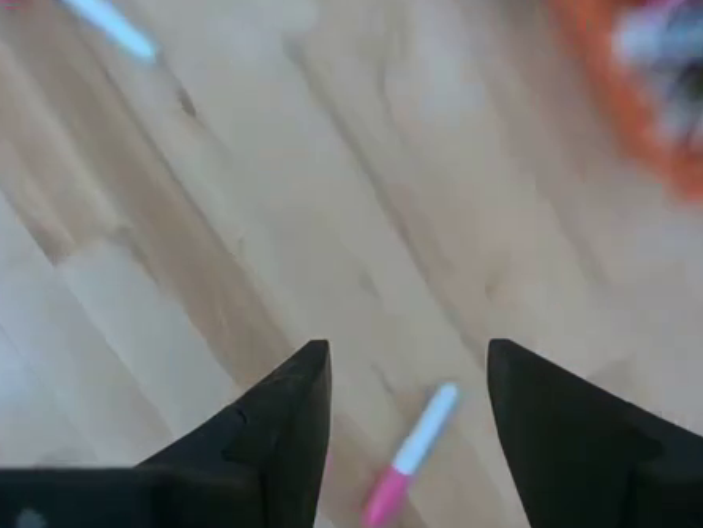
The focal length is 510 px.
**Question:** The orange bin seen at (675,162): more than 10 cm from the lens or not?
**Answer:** Yes

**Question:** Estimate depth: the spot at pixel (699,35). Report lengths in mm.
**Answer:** 193 mm

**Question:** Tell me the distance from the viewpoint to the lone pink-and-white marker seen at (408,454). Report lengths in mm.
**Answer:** 258 mm

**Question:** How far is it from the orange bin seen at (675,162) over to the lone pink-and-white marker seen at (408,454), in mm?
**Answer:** 177 mm

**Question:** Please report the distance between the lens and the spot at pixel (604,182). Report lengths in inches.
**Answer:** 9.4 in

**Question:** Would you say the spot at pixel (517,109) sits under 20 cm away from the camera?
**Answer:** No

